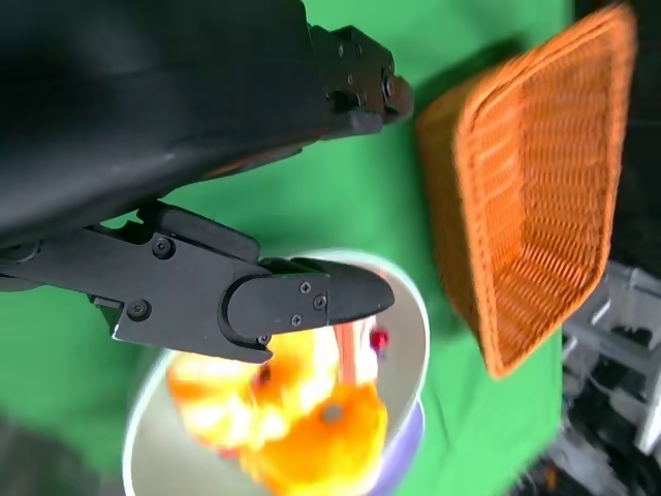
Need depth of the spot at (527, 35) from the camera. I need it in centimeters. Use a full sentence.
The camera sees the spot at (527, 35) at a depth of 37.1 centimeters.

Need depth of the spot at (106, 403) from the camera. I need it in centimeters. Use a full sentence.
The camera sees the spot at (106, 403) at a depth of 27.2 centimeters.

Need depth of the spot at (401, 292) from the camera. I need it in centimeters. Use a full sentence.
The camera sees the spot at (401, 292) at a depth of 27.1 centimeters.

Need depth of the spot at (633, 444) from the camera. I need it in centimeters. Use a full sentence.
The camera sees the spot at (633, 444) at a depth of 161.4 centimeters.

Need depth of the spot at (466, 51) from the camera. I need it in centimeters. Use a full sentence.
The camera sees the spot at (466, 51) at a depth of 34.0 centimeters.

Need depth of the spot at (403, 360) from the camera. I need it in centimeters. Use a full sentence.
The camera sees the spot at (403, 360) at a depth of 30.4 centimeters.

